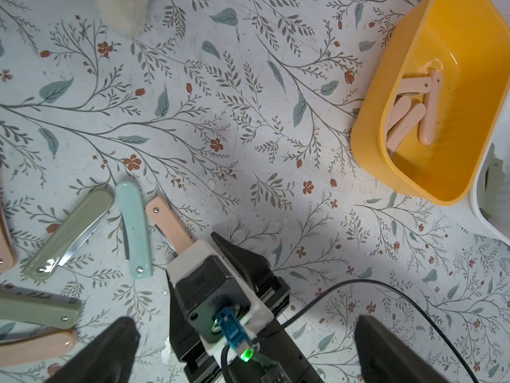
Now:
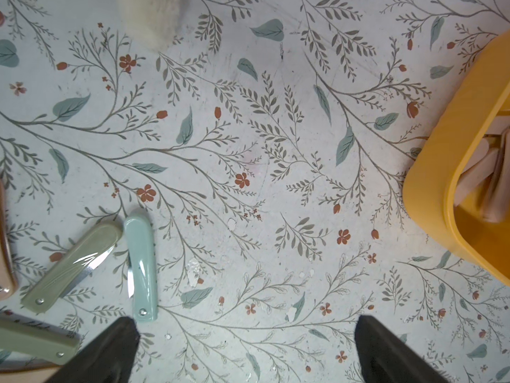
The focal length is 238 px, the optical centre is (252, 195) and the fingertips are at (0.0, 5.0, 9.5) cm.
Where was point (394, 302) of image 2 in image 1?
[357, 240]
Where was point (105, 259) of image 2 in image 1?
[99, 226]
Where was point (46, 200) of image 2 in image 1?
[39, 175]
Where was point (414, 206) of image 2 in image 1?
[360, 155]
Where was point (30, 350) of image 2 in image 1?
[35, 319]
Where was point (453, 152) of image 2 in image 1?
[378, 105]
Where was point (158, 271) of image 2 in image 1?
[150, 232]
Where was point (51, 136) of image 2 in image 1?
[39, 116]
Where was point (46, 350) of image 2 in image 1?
[50, 316]
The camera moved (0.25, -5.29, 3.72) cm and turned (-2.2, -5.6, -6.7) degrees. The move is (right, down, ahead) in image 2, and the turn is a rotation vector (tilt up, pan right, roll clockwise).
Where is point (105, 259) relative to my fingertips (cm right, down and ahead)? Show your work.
In image 1: (99, 226)
Lens distortion: small
Without the rotation = (99, 226) rotated by (2.2, 5.6, 6.7) degrees = (128, 200)
Shift in y = 200 − 259 = -59 px
Pixels from centre = 200 − 195 = 5 px
Depth = (focal length × move down − pixels from centre × move ahead) ÷ shift = (238 × (-5.29) − 5 × 3.72) ÷ (-59) = (-1259.02 − 18.6) ÷ (-59) = -1277.62 ÷ (-59) = 21.7 cm
Right of the camera ≈ -13.3 cm
Down from the camera ≈ 5.5 cm
Offset = (right, down, depth) − fingertips = (-13.3, 5.5, 21.7) − (0.0, 5.0, 9.5) = (-13.3, 0.5, 12.2) cm
Between the fingers? no
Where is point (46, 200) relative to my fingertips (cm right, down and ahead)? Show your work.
In image 1: (39, 175)
Lens distortion: small
Without the rotation = (39, 175) rotated by (2.2, 5.6, 6.7) degrees = (80, 146)
Shift in y = 146 − 200 = -54 px
Pixels from centre = 146 − 195 = -49 px
Depth = (focal length × move down − pixels from centre × move ahead) ÷ shift = (238 × (-5.29) − (-49) × 3.72) ÷ (-54) = (-1259.02 − (-182.28)) ÷ (-54) = -1076.74 ÷ (-54) = 19.9 cm
Right of the camera = (x − centre x) × depth ÷ focal length = (46 − 252) × 19.9 ÷ 238 = -17.2 cm
Down from the camera = (y − centre y) × depth ÷ focal length = (200 − 195) × 19.9 ÷ 238 = 0.4 cm
Offset = (right, down, depth) − fingertips = (-17.2, 0.4, 19.9) − (0.0, 5.0, 9.5) = (-17.2, -4.6, 10.4) cm
Between the fingers? no
